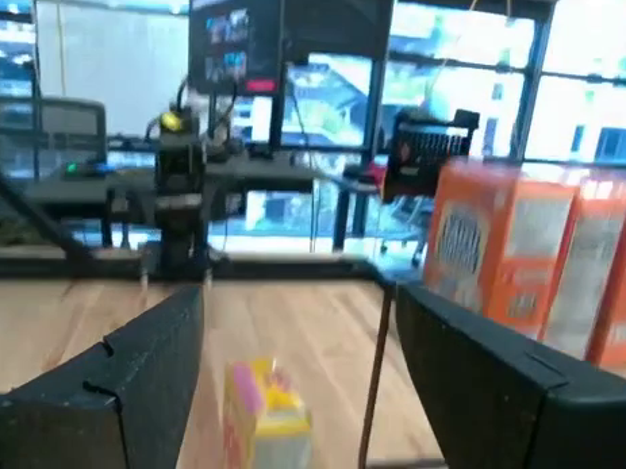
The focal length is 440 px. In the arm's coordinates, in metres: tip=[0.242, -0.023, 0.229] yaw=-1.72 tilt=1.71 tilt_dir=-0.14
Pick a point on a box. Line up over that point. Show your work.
Box: at (500, 214)
Going straight down, the gripper lands: below the picture
Gap right in the picture ≈ 0.122 m
Gap up in the picture ≈ 0.139 m
Picture right, in the arm's axes = (cos(yaw), sin(yaw)) = (cos(-1.72), sin(-1.72)) = (-0.149, -0.989)
Picture up, in the arm's axes = (-sin(yaw), cos(yaw)) = (0.989, -0.149)
Move = gap right × picture right + gap up × picture up = 0.122 × (-0.149, -0.989) + 0.139 × (0.989, -0.149) = (0.119, -0.141) m
Target = tip + move = (0.242, -0.023) + (0.119, -0.141) = (0.361, -0.164) m
Distance to move = √(0.119² + (-0.141)²) = 0.185 m
Lined up before the move (within 0.02 m)? 0.185 ≥ 0.02, so no
